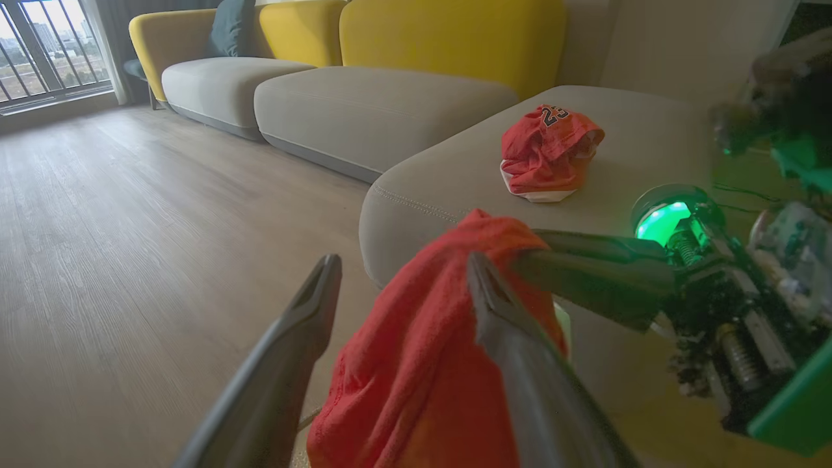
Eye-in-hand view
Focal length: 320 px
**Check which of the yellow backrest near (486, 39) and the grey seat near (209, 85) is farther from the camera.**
The grey seat.

